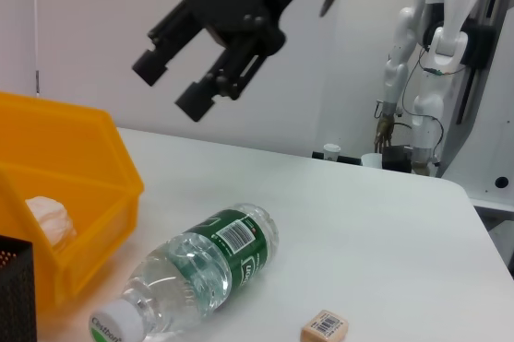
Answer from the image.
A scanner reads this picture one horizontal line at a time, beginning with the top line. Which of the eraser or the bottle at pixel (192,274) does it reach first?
the bottle
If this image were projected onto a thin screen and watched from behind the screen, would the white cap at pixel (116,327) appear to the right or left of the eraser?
right
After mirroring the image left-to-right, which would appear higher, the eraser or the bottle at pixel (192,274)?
the bottle
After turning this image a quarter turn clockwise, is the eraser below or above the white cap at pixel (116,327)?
below
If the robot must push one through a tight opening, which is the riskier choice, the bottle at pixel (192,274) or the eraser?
the bottle
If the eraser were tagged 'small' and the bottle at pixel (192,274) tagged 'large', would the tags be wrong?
no
